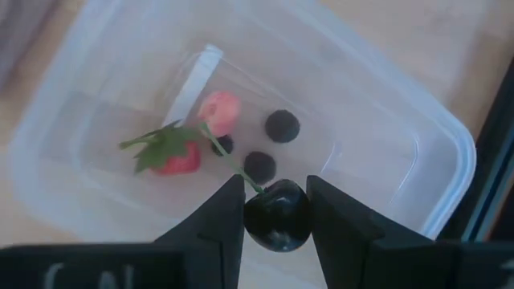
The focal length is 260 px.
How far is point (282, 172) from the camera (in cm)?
19.6
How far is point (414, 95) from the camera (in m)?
0.201
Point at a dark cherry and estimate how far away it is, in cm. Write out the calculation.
Pixel: (277, 209)
Endpoints: (253, 238), (307, 199)
Apparent size = √((307 - 253)² + (238 - 199)²) = 67 px
True size ≈ 2.4 cm
Depth = focal length · true size / apparent size = 260 · 2.4 / 67 = 9.3 cm
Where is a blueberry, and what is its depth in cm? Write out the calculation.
Pixel: (283, 124)
Endpoints: (265, 126), (299, 126)
Apparent size = 299 - 265 = 34 px
True size ≈ 2.3 cm
Depth = focal length · true size / apparent size = 260 · 2.3 / 34 = 17.6 cm
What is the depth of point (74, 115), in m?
0.170
